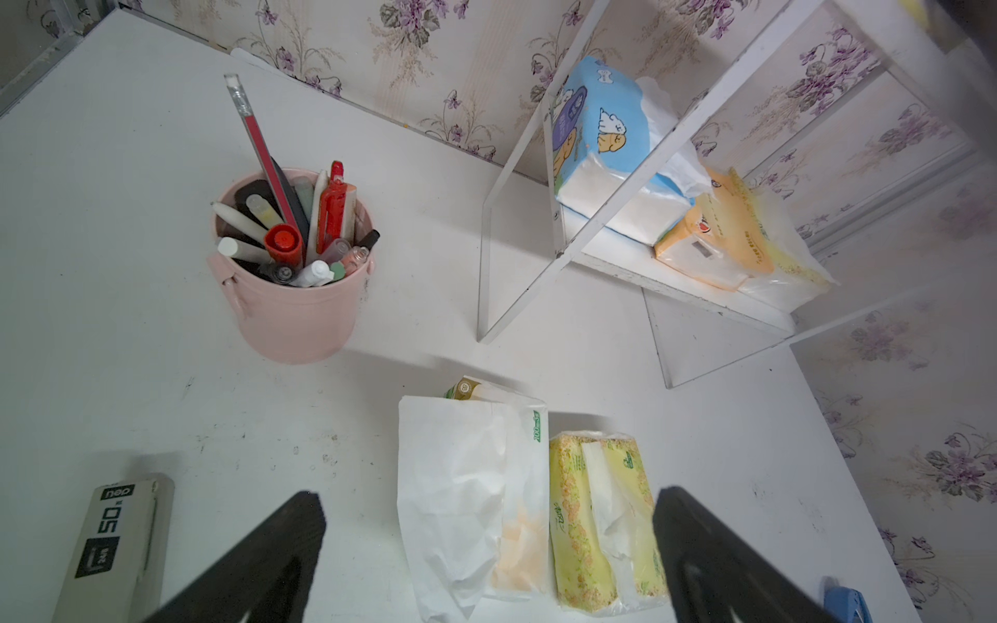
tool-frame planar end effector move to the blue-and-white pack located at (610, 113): Right 9 cm and up 9 cm
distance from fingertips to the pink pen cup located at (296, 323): 20 cm
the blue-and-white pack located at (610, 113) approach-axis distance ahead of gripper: 23 cm
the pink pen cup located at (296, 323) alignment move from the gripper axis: Left 13 cm and down 3 cm
